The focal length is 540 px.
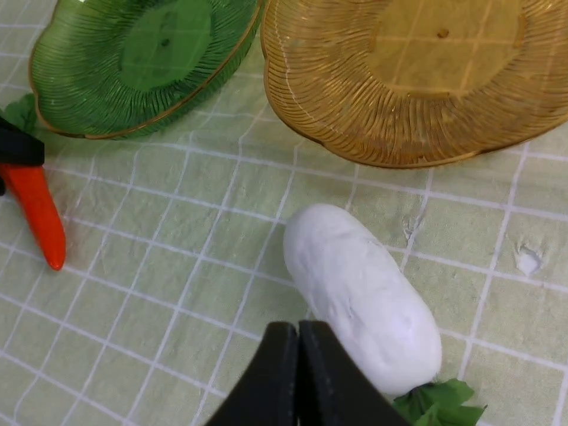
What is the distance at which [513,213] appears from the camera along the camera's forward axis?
1.021 ft

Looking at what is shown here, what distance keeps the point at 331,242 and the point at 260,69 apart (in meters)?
0.198

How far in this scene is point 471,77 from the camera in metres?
0.356

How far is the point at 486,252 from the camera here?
1.011ft

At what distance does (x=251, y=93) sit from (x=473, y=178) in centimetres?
18.9

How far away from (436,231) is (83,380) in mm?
267

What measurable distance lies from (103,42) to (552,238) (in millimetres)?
443

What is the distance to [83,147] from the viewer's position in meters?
0.486

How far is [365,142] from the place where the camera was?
360mm

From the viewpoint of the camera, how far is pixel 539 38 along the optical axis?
34.9 cm

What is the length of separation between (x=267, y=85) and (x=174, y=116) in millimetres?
97

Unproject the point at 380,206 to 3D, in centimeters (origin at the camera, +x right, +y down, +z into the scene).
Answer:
(6.2, -0.4, 34.6)

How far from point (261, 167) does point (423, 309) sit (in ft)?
0.567

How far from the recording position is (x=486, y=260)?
30.7 cm

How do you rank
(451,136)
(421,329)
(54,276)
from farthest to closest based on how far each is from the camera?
(54,276) → (451,136) → (421,329)

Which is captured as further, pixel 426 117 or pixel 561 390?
pixel 426 117

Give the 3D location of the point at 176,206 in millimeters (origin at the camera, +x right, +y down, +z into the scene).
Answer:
(-84, -5, 415)

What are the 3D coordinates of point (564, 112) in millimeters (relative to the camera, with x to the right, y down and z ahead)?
(148, -53, 286)

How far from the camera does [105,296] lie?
0.408 metres

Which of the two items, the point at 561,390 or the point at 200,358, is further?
the point at 200,358

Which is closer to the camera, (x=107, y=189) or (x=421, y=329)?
(x=421, y=329)

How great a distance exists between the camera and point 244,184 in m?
0.396

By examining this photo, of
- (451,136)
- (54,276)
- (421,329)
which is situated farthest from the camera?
(54,276)
